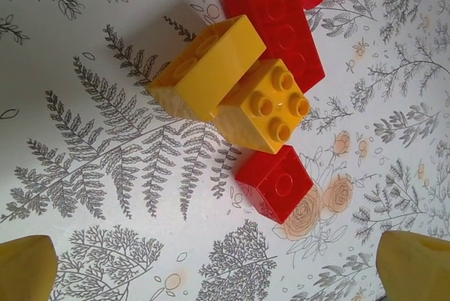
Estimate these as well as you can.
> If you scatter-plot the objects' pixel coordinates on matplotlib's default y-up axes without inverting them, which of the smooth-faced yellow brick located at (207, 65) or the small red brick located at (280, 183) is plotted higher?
the small red brick
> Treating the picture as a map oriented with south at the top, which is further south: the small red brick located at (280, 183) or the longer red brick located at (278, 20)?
the longer red brick
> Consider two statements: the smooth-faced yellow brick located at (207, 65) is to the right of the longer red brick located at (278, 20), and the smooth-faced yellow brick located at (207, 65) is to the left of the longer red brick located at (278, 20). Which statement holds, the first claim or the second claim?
the second claim
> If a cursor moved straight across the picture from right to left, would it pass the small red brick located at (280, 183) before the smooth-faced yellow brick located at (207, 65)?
yes
